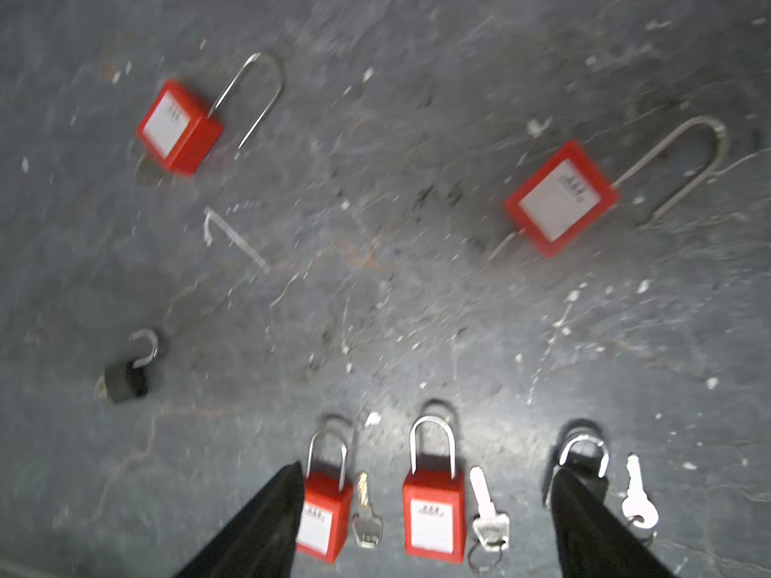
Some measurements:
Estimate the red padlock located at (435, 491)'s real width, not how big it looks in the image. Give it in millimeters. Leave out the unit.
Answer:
39
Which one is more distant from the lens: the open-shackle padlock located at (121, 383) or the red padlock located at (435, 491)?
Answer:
open-shackle padlock
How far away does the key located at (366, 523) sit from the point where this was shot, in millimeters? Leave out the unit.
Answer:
245
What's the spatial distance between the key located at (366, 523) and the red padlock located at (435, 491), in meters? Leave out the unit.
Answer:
0.076
